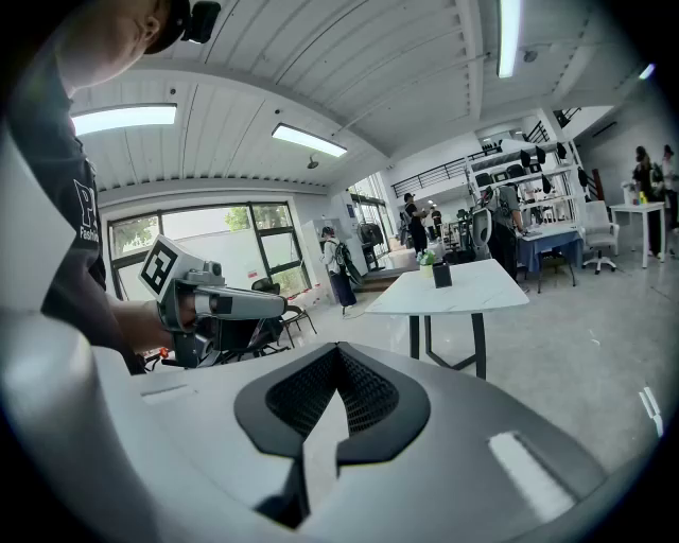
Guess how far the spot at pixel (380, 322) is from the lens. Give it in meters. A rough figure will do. Approx. 2.14 m
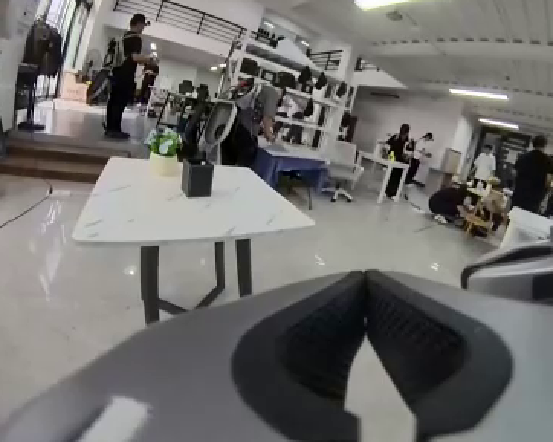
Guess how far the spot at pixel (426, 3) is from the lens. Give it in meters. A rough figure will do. Approx. 1.50 m
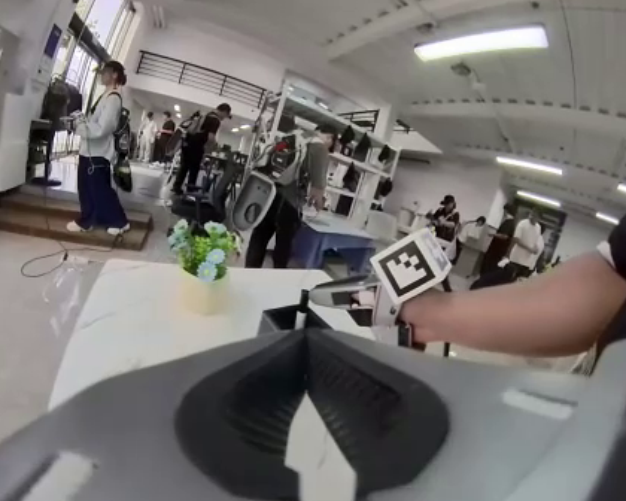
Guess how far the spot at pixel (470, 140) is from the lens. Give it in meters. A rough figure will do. Approx. 3.90 m
